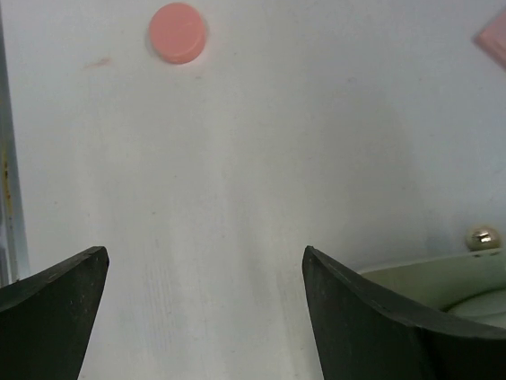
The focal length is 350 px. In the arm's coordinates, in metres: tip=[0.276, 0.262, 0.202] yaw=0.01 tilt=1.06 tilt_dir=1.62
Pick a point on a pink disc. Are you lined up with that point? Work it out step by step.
Pink disc: at (178, 33)
Spot straight below the gripper: (226, 270)
Gap right in the picture ~ -0.048 m
Gap up in the picture ~ 0.229 m
Picture right, in the arm's axes = (cos(yaw), sin(yaw)) = (cos(0.01), sin(0.01)) = (1.000, 0.010)
Picture up, in the arm's axes = (-sin(yaw), cos(yaw)) = (-0.010, 1.000)
Move = gap right * picture right + gap up * picture up = -0.048 * (1.000, 0.010) + 0.229 * (-0.010, 1.000) = (-0.050, 0.229) m
Target = tip + move = (0.276, 0.262) + (-0.050, 0.229) = (0.226, 0.491) m
Length of the move = sqrt((-0.050)**2 + 0.229**2) = 0.234 m
Lined up (within 0.02 m)? 0.234 >= 0.02, so no
